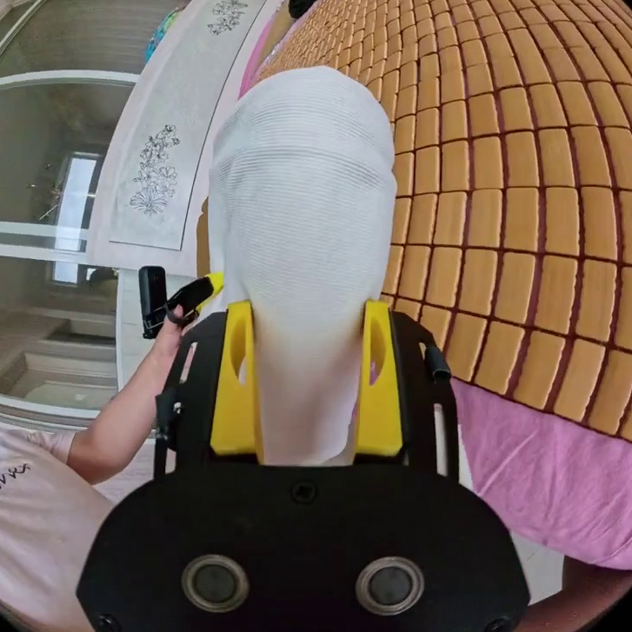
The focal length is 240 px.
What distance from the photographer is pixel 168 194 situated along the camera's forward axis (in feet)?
2.871

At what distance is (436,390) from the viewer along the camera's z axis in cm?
7.5

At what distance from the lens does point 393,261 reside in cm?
19.1

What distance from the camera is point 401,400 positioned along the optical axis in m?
0.072

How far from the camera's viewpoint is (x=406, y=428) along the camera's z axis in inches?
2.57

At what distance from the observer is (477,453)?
0.124m

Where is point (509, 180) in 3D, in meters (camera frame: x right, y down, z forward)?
(0.124, -0.082, 0.109)

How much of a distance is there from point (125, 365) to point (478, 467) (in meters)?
1.514

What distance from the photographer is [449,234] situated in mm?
148

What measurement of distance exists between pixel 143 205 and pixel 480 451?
4.127ft

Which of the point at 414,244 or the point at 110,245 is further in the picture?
the point at 110,245

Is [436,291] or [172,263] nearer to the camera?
[436,291]

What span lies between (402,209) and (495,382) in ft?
0.477

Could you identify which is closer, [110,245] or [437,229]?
[437,229]

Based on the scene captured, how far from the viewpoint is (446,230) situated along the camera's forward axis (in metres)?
0.150

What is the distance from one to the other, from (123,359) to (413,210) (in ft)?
4.861

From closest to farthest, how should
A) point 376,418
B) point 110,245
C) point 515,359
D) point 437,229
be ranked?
point 376,418, point 515,359, point 437,229, point 110,245

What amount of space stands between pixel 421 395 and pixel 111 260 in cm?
123.4

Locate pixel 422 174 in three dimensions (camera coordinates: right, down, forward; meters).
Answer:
(0.086, -0.111, 0.163)

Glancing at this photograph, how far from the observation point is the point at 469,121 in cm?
12.3

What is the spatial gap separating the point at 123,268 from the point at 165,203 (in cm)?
34.6

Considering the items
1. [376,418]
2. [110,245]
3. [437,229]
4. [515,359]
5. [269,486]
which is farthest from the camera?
[110,245]

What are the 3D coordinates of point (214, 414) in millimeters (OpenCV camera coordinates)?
(-30, 30, 66)
